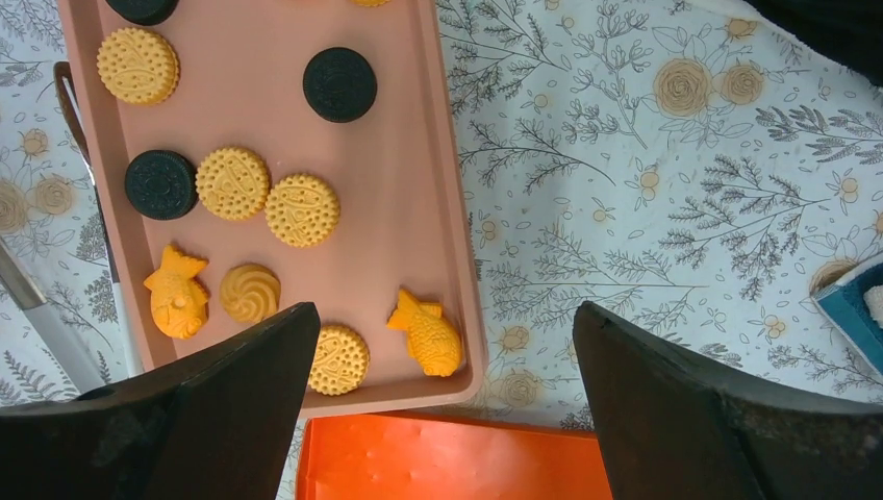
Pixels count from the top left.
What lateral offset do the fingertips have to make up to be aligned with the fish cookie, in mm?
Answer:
11 mm left
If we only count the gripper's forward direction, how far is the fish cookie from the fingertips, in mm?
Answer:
67 mm
